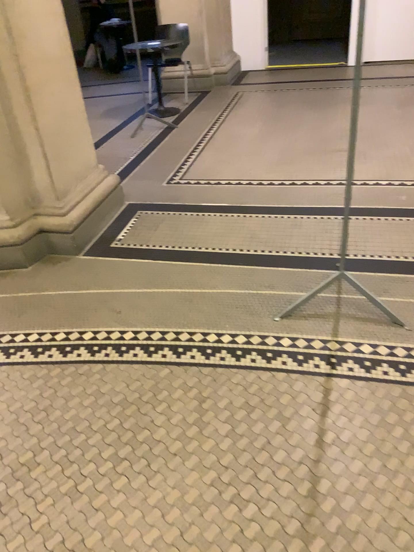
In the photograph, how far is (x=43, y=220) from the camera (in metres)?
2.55

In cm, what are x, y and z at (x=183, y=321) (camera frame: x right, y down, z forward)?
(-10, 23, 205)

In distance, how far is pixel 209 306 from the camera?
212 cm

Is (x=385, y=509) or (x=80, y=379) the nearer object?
(x=385, y=509)

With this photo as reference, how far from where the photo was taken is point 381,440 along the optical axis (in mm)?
1464

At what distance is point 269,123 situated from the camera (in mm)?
4578

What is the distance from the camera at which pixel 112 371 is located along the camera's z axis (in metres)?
1.83

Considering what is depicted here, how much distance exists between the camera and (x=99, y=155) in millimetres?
4102

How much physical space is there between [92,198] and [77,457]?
174cm

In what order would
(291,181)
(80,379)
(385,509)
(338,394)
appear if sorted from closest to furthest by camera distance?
(385,509)
(338,394)
(80,379)
(291,181)

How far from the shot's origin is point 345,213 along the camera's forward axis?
9.15 feet

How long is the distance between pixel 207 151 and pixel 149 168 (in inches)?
22.9

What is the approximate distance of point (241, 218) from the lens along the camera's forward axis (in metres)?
2.88

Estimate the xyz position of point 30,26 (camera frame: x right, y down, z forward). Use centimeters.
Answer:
(-87, -121, 227)

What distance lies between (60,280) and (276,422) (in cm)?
142

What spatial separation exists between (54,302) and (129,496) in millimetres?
1165

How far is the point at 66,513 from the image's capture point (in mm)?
1344

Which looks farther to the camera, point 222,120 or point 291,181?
point 222,120

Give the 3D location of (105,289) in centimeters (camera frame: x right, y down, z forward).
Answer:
(-51, 10, 233)

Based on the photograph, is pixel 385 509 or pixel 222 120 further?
pixel 222 120

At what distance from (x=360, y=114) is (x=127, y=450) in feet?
13.6

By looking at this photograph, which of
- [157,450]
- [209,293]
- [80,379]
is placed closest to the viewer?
[157,450]

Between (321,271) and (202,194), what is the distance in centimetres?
126
